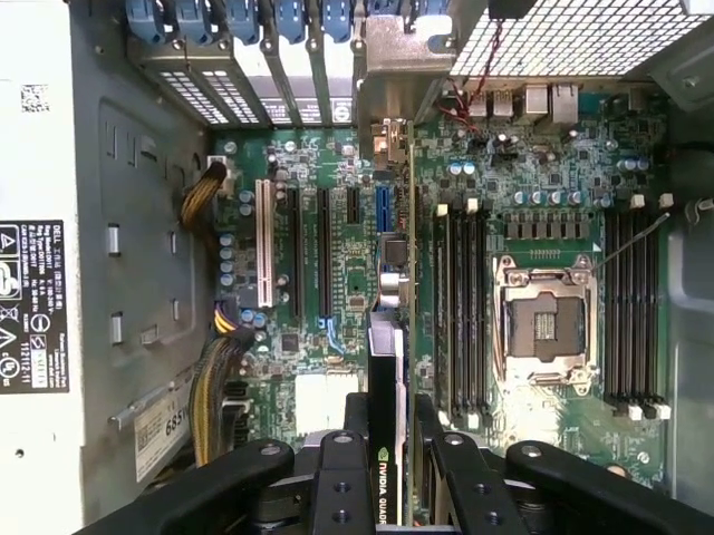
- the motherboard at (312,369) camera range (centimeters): 31
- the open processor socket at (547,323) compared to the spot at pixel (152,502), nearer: spot at pixel (152,502)
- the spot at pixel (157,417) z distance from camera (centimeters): 23
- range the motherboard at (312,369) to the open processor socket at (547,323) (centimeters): 17
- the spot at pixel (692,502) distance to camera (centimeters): 30
